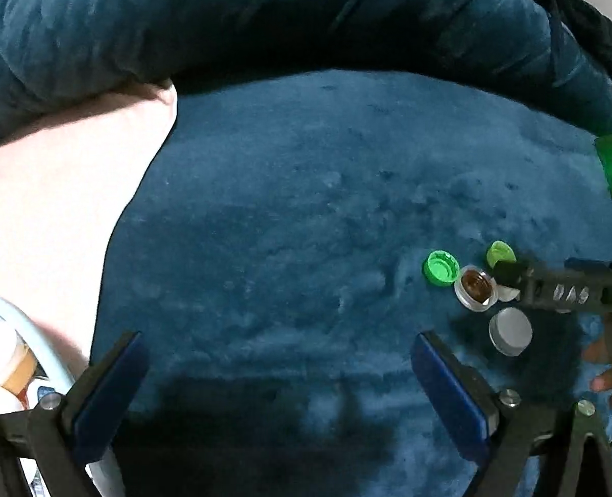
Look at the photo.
Input: What's the depth of the spot at pixel (503, 212) in this frame? No need to be exact. Reply in plain English.
Output: Somewhere near 30 centimetres.
Input: Compare the spot at pixel (390, 367) with the spot at pixel (269, 237): which one is closer to the camera? Reply in plain English.
Output: The spot at pixel (390, 367), by the look of it.
Input: how far apart the spot at pixel (48, 352) and the spot at pixel (390, 367)
No need to be exact. Reply in plain English.
Output: My estimate is 21 centimetres.
